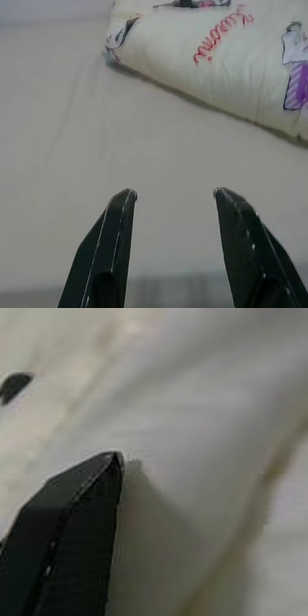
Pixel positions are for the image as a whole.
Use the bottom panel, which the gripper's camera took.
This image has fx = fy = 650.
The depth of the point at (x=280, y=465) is 5.5 inches.
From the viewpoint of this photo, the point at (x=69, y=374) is 5.8 inches away.
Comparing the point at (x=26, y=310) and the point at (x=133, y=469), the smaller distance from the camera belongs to the point at (x=133, y=469).
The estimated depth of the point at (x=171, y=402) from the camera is 5.2 inches.
